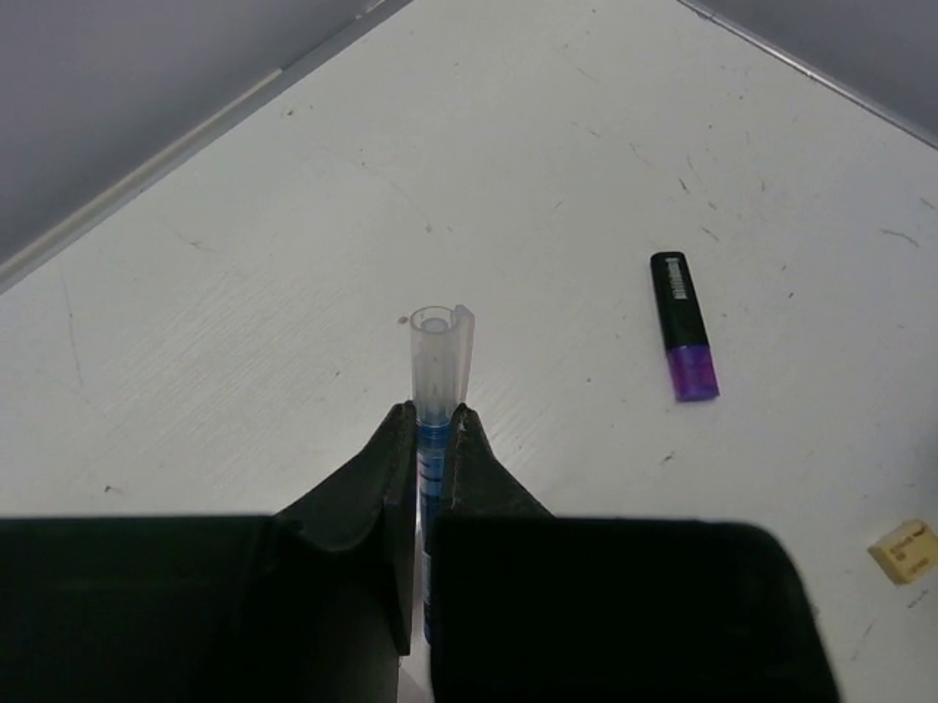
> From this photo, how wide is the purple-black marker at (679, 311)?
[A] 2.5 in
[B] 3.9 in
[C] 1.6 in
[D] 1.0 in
D
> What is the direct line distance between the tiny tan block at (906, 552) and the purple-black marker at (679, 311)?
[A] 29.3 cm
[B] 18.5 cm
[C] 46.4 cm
B
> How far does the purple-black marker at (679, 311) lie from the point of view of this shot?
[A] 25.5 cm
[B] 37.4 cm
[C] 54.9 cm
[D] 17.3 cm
B
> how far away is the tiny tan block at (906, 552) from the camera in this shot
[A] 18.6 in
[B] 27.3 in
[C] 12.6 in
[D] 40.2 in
C
